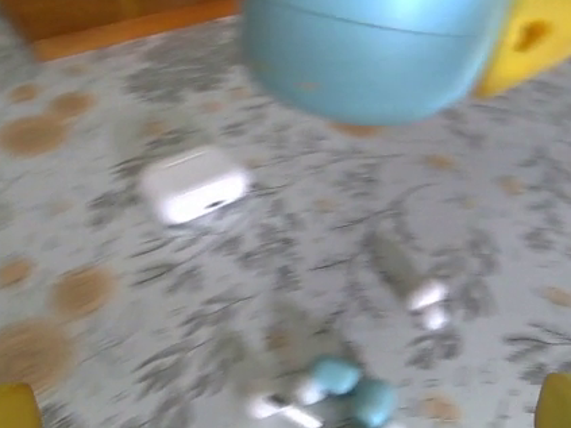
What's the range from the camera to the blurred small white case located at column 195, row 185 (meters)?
0.285 meters
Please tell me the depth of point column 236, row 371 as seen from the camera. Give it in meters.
0.227 meters
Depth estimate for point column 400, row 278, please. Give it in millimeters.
273 millimeters
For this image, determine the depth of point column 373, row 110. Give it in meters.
0.079 meters
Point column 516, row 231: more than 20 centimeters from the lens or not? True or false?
true
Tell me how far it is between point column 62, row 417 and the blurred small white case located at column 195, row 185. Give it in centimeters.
13.1 centimeters
